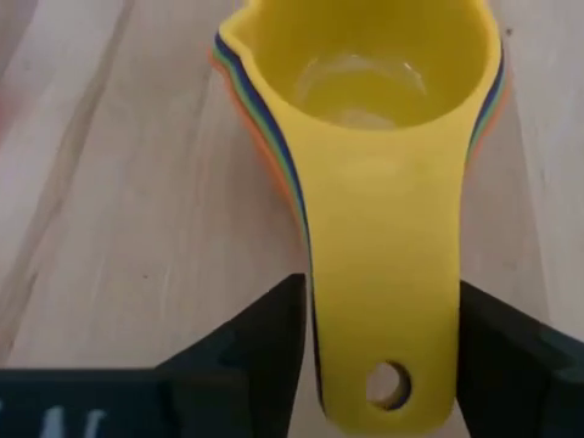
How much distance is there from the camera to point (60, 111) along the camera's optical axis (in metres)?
0.179

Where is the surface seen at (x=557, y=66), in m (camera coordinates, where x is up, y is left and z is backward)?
(0.072, -0.126, -0.174)

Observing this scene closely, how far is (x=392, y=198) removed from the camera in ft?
0.287

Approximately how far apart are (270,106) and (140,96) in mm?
104

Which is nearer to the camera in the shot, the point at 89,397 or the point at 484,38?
the point at 89,397

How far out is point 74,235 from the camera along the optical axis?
156 mm

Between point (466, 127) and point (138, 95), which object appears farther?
point (138, 95)

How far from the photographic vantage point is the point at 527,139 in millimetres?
160

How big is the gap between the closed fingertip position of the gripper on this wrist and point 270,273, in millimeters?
47

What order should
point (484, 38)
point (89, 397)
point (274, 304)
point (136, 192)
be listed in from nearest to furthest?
1. point (89, 397)
2. point (274, 304)
3. point (484, 38)
4. point (136, 192)

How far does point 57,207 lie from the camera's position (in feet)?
0.528

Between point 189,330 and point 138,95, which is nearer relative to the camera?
point 189,330

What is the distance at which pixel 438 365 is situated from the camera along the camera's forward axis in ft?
0.268

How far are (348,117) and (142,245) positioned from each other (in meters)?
0.090

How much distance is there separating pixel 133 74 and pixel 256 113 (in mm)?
107

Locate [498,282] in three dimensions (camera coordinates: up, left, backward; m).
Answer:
(-0.024, -0.076, -0.138)

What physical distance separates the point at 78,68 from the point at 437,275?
0.184m

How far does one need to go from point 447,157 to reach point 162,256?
10.8cm

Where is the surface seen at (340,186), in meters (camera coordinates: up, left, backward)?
(0.007, -0.011, -0.090)

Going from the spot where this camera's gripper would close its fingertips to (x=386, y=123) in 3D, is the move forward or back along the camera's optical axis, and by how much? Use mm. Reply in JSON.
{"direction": "forward", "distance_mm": 31}

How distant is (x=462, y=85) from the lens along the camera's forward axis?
113 millimetres

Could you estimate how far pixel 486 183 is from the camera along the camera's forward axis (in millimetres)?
154

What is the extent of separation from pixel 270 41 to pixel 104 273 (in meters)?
0.100

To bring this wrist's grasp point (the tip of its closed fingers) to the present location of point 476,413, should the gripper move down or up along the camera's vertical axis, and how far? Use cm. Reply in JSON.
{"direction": "down", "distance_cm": 2.1}

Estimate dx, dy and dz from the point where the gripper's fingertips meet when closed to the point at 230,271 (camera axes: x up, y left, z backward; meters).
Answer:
(0.000, 0.043, -0.039)

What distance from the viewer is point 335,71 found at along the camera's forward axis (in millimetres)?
139

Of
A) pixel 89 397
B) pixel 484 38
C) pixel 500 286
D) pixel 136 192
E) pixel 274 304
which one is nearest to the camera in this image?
pixel 89 397
